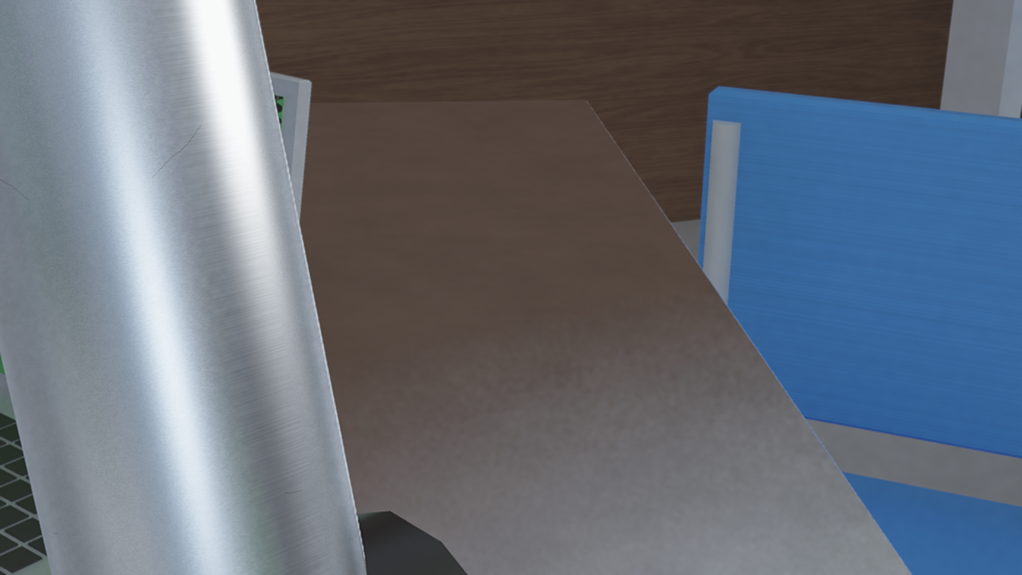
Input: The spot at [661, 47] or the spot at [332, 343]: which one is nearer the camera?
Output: spot at [332, 343]
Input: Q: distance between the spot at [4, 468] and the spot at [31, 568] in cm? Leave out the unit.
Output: 10.5
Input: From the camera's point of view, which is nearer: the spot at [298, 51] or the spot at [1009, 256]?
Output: spot at [1009, 256]
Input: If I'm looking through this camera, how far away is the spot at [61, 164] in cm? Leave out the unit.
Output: 31.5
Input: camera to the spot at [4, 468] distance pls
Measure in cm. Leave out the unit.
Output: 76.5
